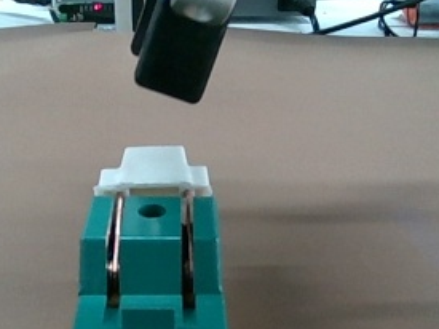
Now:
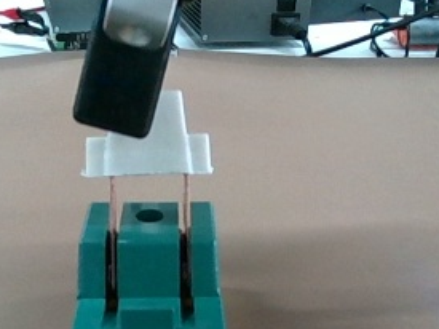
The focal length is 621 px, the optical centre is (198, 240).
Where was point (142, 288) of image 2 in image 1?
[144, 285]
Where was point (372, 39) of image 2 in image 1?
[381, 17]
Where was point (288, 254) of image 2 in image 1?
[290, 244]
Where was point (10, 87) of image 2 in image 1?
[11, 59]
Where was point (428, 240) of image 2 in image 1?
[431, 233]
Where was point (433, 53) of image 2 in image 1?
out of view
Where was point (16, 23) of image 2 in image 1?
out of view
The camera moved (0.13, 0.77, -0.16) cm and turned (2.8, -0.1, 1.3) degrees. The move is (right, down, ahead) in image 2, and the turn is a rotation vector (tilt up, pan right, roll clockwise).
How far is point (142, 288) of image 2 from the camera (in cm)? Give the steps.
In image 1: (144, 285)
Lens distortion: small
Without the rotation = (144, 285) rotated by (-2.8, 0.1, -1.3) degrees = (146, 317)
Shift in y = 317 - 288 = 29 px
Pixels from centre = 317 - 240 = 77 px
Depth = (focal length * move down - pixels from centre * move ahead) / shift = (621 * 0.77 - 77 * (-0.16)) / 29 = (478.17 - (-12.32)) / 29 = 490.49 / 29 = 16.9 cm
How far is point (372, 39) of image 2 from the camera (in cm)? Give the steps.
In image 1: (381, 17)
Lens distortion: small
Without the rotation = (381, 17) rotated by (-2.8, 0.1, -1.3) degrees = (375, 47)
Shift in y = 47 - 39 = 8 px, too small to triangulate
Depth: about 64.1 cm
